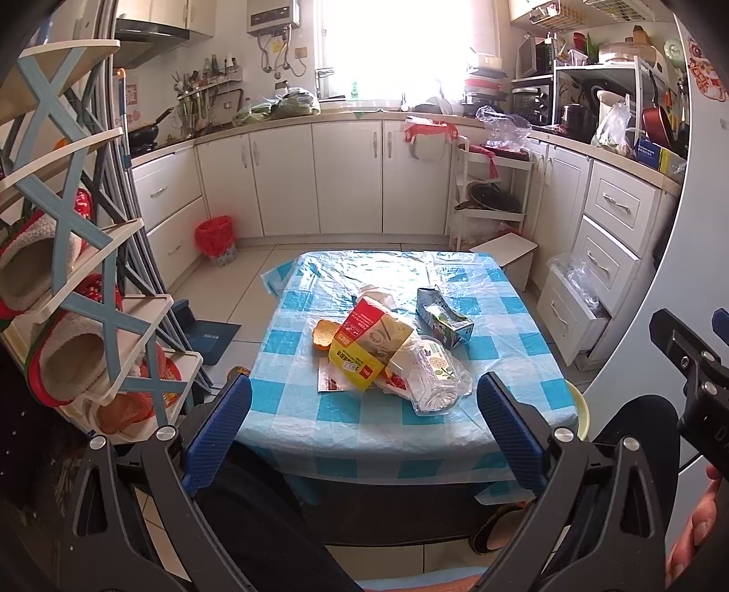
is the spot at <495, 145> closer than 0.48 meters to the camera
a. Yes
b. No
b
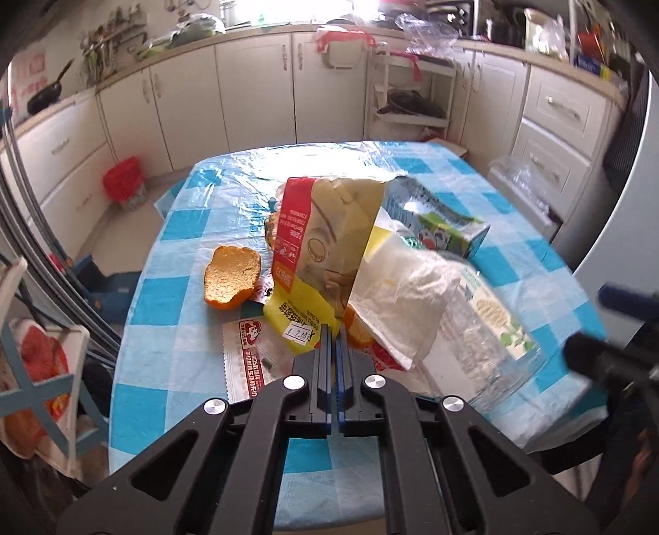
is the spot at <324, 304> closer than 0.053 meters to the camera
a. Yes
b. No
b
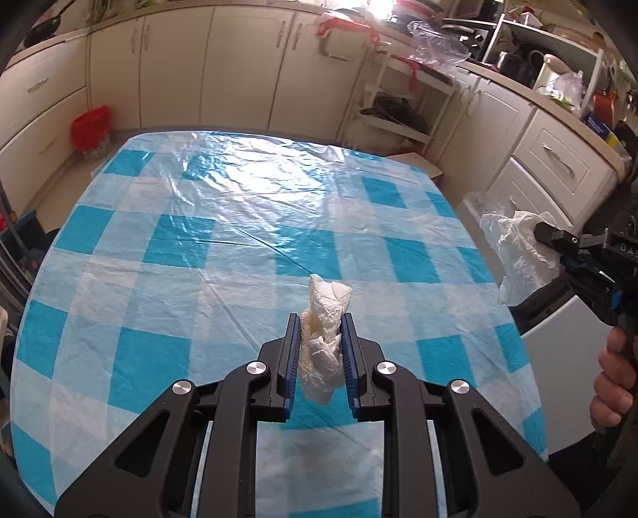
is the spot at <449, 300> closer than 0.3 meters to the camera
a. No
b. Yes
b
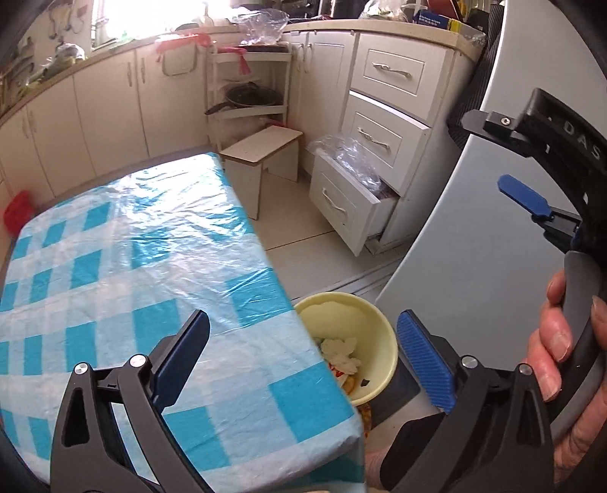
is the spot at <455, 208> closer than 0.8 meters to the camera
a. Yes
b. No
a
